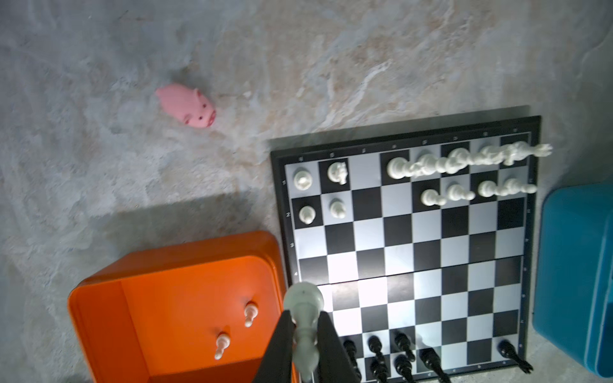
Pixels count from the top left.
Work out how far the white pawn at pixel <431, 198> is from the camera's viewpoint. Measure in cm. It's 22.0 centimetres away.
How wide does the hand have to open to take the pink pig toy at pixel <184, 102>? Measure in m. 0.030 metres or so.
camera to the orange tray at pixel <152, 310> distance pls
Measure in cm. The depth is 25.2 centimetres.
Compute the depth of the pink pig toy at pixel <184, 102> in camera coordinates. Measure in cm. Its depth is about 19.6 centimetres.
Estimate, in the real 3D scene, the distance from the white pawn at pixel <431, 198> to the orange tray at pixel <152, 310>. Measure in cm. Roughly 33.2 centimetres.
